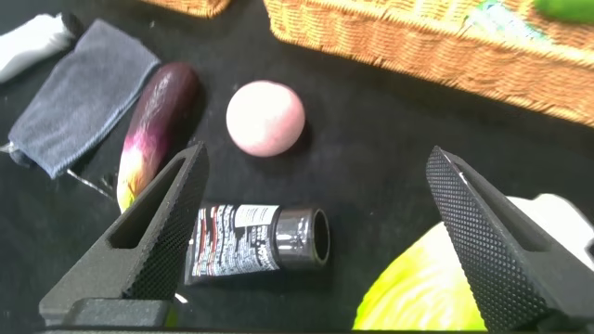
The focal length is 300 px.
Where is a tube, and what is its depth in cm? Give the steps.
Location: (251, 237)
Edges: (257, 205), (257, 271)
Span in the image = 271 - 205 = 66 px
Real span ≈ 5.0 cm
Distance from the camera = focal length × real span / span in the image = 300 × 5.0 / 66 = 22.7 cm
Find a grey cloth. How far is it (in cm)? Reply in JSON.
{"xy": [89, 92], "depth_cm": 33.6}
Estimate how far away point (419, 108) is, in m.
0.267
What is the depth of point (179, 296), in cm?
26.7
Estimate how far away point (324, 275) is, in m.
0.244
